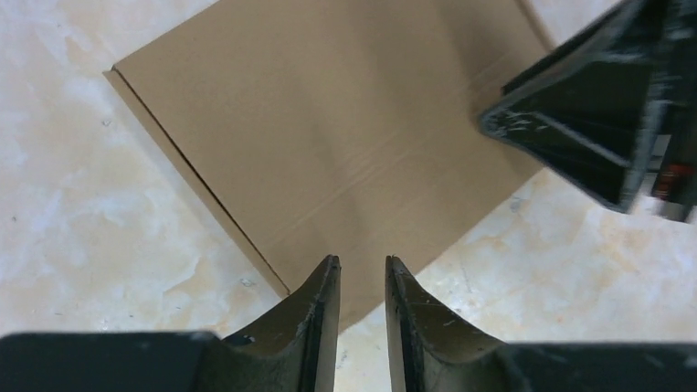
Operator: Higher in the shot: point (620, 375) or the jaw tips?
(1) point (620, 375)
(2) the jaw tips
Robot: 2
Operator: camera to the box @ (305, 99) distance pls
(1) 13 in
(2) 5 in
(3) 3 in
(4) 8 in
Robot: 4
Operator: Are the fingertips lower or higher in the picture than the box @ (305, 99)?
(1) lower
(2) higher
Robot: 1
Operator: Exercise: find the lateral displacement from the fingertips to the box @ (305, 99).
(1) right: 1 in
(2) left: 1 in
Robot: 2
